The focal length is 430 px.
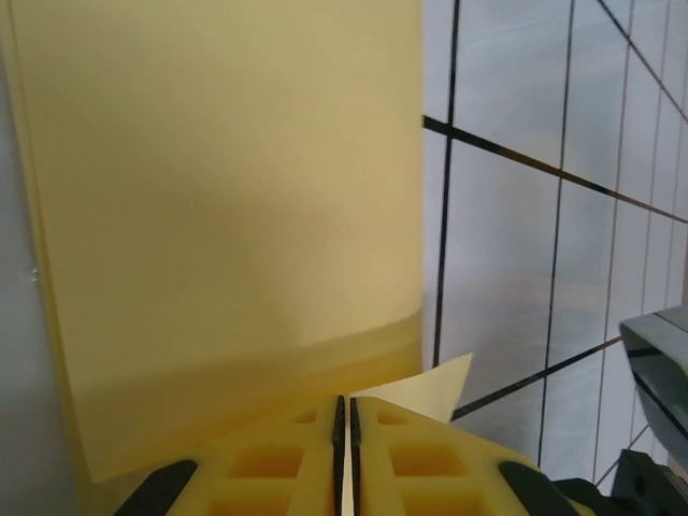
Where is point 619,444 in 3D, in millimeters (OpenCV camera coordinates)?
(220, 146, 333)

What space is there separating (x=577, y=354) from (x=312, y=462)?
233 millimetres

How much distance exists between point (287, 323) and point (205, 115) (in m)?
0.049

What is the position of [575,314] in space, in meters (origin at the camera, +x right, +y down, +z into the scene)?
(0.132, 0.030, 0.239)

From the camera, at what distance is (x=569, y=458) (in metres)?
0.251

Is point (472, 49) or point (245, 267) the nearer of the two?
point (245, 267)

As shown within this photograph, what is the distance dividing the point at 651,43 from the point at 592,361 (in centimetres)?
24.0

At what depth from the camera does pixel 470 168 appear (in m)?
0.151

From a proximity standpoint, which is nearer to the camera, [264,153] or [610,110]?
[264,153]

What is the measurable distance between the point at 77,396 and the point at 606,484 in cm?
37.2

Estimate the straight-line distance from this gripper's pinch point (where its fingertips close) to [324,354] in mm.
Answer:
19

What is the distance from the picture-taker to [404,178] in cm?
12.6

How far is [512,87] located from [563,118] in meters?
0.057

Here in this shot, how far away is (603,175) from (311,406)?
0.252m

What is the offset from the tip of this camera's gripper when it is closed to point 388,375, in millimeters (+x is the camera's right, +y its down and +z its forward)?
(13, 0, 34)

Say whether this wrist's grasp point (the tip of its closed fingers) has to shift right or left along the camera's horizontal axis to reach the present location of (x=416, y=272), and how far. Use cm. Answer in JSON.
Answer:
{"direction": "right", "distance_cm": 2.2}

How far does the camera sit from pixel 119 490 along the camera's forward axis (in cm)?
7.7

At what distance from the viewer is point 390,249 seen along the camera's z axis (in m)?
0.124

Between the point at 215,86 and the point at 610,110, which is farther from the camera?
the point at 610,110

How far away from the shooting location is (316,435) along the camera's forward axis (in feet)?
0.234

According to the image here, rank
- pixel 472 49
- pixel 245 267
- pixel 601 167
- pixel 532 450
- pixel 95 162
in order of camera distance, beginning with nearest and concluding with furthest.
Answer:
pixel 95 162, pixel 245 267, pixel 472 49, pixel 532 450, pixel 601 167

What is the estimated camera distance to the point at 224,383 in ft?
0.296

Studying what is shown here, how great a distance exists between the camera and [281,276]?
0.323ft

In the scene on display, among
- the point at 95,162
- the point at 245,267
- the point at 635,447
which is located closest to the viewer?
the point at 95,162

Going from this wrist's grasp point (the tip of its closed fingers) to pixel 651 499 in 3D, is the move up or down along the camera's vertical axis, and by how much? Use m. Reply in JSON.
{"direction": "down", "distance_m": 0.045}

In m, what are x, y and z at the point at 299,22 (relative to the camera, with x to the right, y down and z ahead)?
(-0.010, -0.055, 0.097)

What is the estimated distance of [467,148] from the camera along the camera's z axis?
0.149 m
